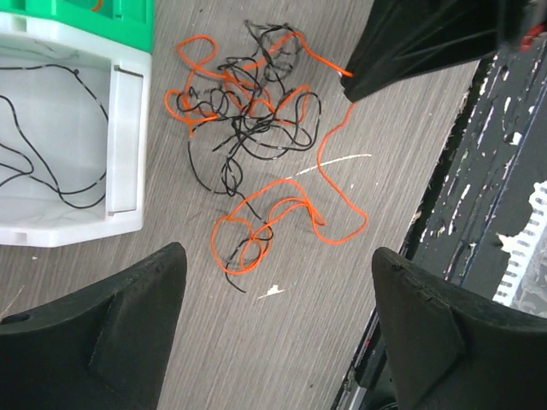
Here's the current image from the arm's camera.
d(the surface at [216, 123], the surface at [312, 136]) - 8cm
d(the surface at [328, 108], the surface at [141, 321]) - 24cm
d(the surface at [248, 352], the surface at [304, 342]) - 5cm
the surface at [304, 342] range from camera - 34cm
